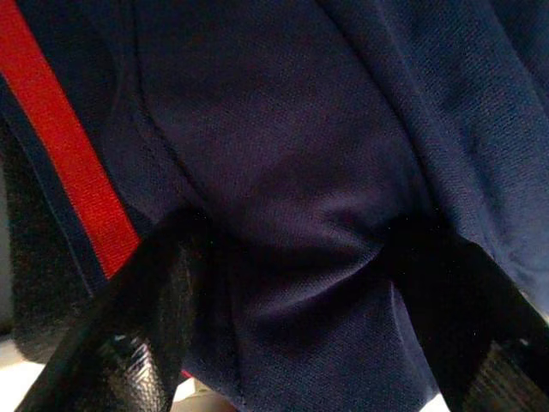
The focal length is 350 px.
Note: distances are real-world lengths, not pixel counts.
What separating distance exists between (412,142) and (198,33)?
0.056 m

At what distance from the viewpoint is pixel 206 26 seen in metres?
0.078

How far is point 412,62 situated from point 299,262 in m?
0.055

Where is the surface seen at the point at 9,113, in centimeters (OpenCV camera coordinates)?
(-7.7, -2.7, 9.9)

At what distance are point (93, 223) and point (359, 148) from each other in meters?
0.077

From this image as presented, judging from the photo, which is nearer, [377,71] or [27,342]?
[377,71]

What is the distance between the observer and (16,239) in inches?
4.02

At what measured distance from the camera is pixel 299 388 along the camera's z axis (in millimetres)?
89

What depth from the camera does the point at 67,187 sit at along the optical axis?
0.099 meters

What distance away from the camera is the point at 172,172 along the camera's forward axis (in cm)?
8.9

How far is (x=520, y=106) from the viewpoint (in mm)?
82

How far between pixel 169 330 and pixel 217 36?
0.063 m

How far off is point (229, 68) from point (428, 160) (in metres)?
0.051

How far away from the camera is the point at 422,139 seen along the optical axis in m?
0.081

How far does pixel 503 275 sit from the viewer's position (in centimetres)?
6.6

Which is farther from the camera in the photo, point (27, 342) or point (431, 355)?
point (27, 342)

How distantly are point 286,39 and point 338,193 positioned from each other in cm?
3.6

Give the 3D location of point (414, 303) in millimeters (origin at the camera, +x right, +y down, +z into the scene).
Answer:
(33, 23, 82)

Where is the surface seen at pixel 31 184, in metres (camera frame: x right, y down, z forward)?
(-0.072, -0.006, 0.102)

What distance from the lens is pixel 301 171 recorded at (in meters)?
0.082
